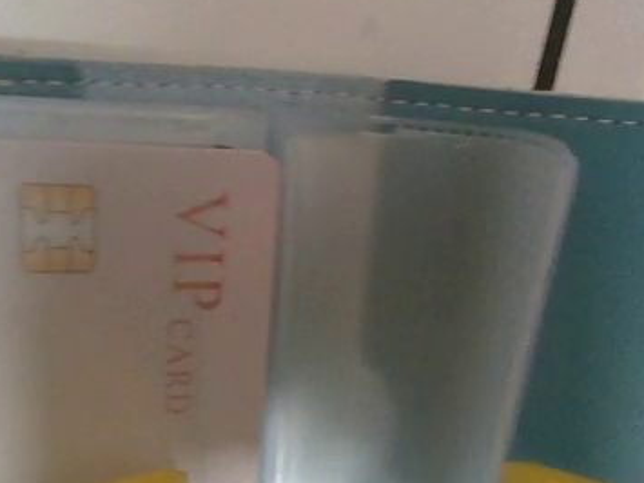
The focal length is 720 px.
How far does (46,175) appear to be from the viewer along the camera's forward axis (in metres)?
0.088

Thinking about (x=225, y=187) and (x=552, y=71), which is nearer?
(x=225, y=187)

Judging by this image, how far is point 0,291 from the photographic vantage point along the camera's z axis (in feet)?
0.297

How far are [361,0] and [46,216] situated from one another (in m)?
0.053

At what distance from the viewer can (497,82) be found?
11.4 cm

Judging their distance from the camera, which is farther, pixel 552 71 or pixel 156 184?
pixel 552 71

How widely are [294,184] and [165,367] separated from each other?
31 mm

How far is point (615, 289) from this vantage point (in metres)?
0.102

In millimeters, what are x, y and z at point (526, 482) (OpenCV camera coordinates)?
(24, 28, 83)

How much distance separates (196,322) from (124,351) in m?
0.010

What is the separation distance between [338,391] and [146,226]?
0.037 m

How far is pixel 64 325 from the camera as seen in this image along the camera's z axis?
0.306ft

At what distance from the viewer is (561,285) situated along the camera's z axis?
101mm

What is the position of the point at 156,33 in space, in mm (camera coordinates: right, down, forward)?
(-22, -28, 98)

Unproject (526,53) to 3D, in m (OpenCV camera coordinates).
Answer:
(0.033, -0.030, 0.114)

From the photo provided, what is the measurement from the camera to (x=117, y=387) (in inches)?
3.81

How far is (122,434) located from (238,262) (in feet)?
0.095

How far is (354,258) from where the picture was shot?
0.100 m

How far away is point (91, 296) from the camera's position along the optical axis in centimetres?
9.3
